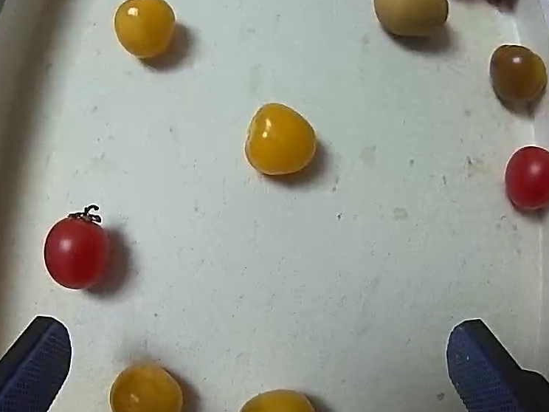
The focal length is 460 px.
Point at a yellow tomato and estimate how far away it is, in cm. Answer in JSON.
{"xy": [279, 147], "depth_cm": 13.4}
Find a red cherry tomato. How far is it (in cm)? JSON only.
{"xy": [77, 244], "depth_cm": 12.6}
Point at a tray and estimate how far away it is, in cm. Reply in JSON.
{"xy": [332, 283], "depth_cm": 14.0}
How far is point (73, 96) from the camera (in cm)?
15.9
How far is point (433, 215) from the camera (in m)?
0.145
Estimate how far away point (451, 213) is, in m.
0.146
